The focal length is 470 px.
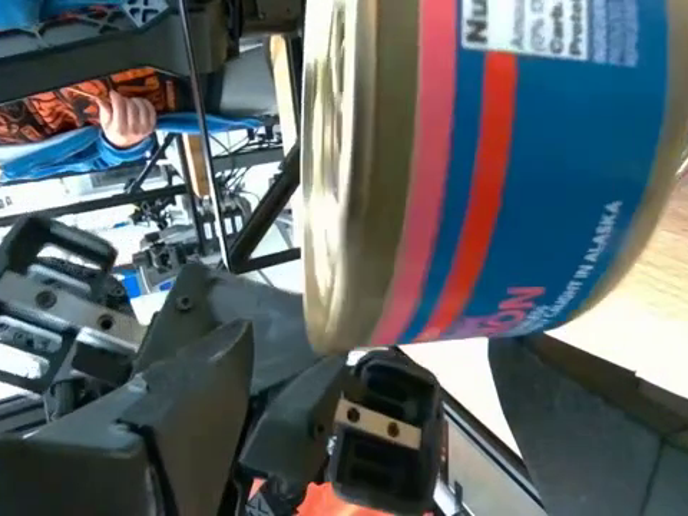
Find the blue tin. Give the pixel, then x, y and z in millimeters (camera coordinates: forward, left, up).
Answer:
[523,158], at (67, -26, 14)

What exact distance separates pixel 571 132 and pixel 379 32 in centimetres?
3.0

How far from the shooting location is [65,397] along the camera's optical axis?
15.4 cm

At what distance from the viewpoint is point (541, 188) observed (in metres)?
0.069

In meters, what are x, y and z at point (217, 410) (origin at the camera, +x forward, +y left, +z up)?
(0.072, 0.020, -0.024)

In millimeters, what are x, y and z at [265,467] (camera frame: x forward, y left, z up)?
(157, 26, -71)

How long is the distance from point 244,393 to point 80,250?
12.4cm

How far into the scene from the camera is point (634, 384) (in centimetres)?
7.2

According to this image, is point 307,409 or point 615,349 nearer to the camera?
point 307,409

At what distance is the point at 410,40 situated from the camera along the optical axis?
0.063 m

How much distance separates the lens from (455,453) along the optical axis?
0.451 meters

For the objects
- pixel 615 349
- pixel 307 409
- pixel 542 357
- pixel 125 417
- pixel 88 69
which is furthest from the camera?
pixel 88 69

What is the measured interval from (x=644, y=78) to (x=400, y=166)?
3.7 centimetres

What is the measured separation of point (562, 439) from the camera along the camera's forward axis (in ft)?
0.260

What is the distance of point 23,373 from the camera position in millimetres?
146

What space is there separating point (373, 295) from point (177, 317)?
0.322ft

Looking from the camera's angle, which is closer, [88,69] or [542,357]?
[542,357]

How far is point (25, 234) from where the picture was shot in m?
0.159
